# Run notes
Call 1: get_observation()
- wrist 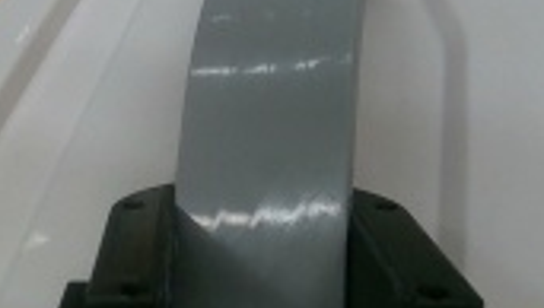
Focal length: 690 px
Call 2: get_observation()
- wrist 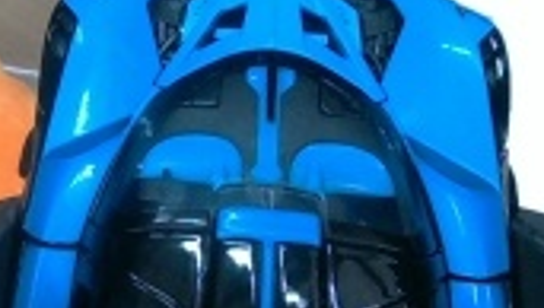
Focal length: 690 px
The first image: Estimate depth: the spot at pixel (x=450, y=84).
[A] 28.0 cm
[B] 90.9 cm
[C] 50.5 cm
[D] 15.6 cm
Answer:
D
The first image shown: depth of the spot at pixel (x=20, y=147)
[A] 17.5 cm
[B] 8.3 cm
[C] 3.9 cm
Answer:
A
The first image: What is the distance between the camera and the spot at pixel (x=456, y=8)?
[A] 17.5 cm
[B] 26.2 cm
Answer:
A
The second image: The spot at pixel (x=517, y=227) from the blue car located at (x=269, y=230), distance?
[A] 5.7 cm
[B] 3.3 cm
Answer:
B
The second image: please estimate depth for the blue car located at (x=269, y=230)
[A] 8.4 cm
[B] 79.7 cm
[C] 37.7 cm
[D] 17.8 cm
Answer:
A
